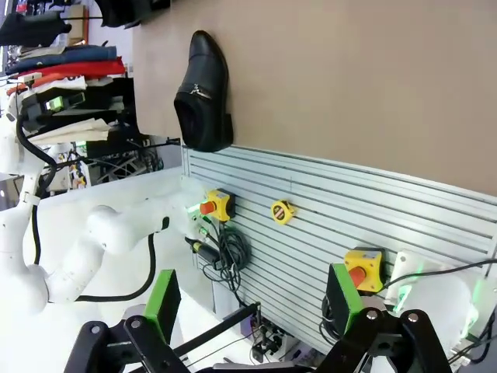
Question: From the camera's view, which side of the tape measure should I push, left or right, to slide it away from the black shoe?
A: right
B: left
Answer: B

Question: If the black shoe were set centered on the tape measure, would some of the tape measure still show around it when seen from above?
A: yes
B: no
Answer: B

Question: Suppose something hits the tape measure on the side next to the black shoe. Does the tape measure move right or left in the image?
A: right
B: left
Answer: A

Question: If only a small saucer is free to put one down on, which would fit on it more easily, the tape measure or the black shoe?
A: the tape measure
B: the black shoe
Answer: A

